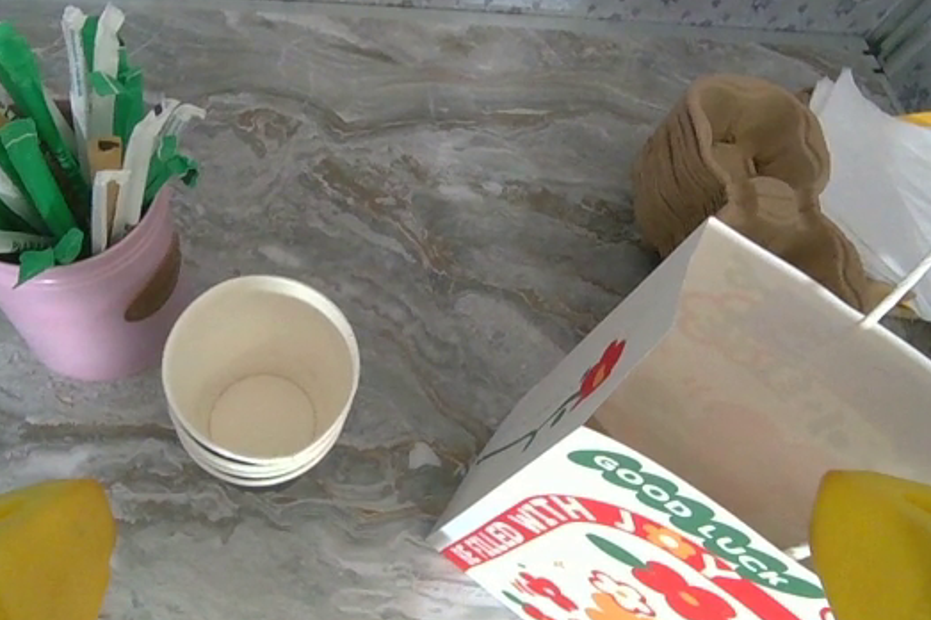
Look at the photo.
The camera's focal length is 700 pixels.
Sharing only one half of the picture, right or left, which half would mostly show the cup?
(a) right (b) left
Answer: b
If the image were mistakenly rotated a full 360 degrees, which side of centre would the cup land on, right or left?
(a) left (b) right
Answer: a
